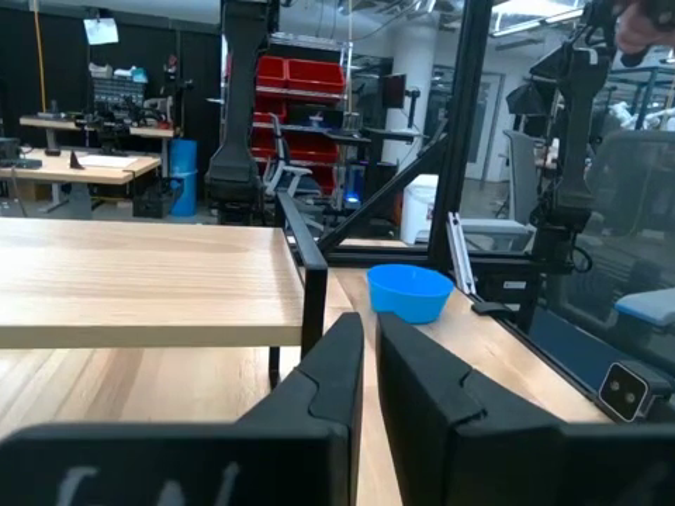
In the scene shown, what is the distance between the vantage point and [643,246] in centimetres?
126.0

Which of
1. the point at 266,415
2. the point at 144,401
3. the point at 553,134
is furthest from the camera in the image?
the point at 553,134

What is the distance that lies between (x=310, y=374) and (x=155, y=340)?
168 millimetres

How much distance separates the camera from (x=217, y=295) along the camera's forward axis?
0.26m

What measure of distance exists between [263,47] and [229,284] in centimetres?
56.6

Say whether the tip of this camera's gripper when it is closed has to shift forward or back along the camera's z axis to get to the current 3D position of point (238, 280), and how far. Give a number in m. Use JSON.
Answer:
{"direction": "forward", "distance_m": 0.171}

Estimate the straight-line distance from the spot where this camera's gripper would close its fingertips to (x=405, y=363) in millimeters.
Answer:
30

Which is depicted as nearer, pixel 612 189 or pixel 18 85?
pixel 612 189

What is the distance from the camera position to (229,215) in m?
0.73

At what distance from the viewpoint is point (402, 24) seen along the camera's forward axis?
4134 millimetres

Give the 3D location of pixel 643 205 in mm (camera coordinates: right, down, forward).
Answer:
(848, -130, 1269)

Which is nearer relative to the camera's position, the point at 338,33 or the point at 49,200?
the point at 49,200

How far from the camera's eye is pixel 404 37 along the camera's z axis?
4151 millimetres

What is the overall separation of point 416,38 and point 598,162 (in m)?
3.15

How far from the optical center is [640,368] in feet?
1.40

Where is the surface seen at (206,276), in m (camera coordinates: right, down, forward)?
(-0.083, 0.015, 0.283)

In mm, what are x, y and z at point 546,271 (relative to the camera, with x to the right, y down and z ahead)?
(400, 37, 879)

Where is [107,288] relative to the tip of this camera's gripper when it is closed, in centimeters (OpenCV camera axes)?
(-13.7, 0.0, 14.2)

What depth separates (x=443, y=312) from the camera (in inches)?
25.59

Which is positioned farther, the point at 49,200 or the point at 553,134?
the point at 49,200

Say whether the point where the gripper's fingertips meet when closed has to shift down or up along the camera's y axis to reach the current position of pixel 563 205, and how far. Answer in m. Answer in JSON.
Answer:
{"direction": "up", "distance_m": 0.105}

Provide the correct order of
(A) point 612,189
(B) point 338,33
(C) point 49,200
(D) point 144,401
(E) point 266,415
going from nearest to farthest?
(E) point 266,415
(D) point 144,401
(A) point 612,189
(C) point 49,200
(B) point 338,33

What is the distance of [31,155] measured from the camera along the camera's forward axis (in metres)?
2.02

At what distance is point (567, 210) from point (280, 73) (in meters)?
3.72

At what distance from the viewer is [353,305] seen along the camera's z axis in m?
0.64

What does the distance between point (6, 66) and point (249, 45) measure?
157.58 inches

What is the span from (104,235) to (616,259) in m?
1.40
